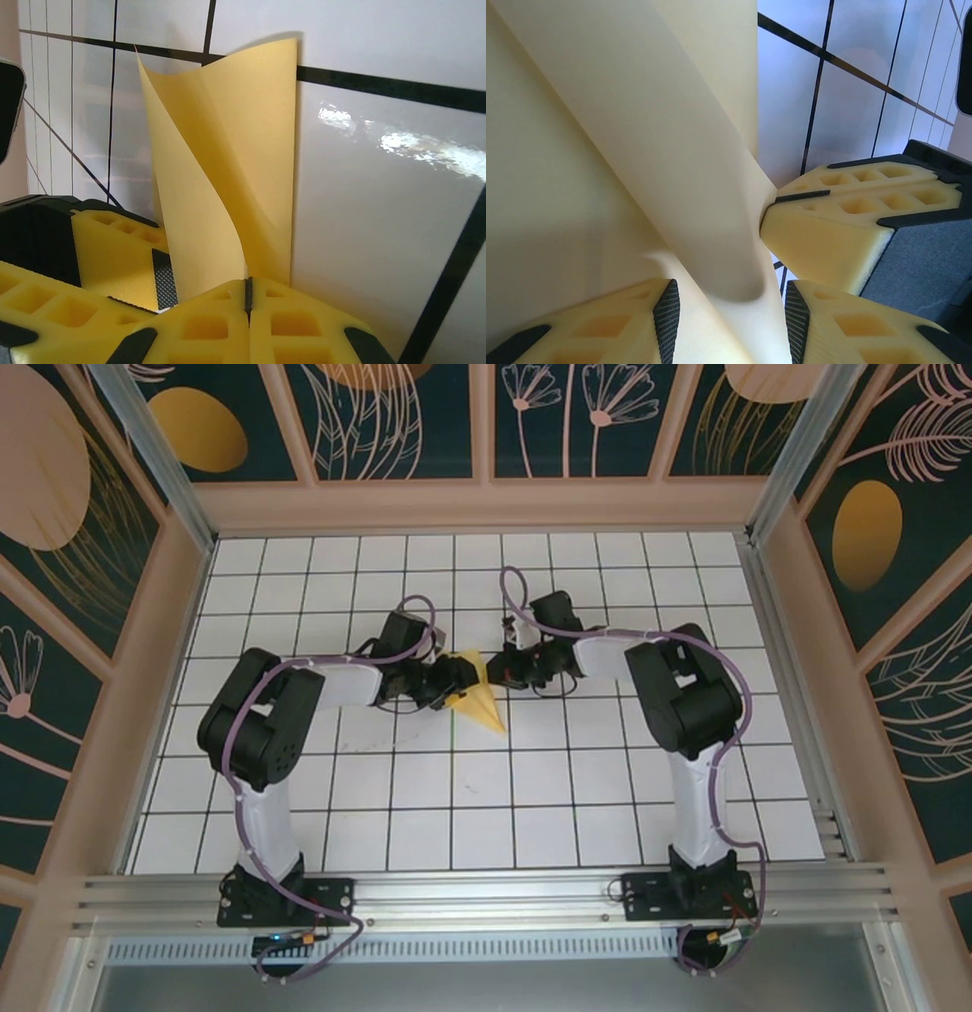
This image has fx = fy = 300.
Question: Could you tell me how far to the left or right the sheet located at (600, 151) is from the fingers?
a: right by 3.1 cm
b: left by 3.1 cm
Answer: b

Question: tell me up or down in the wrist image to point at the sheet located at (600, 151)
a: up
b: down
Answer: a

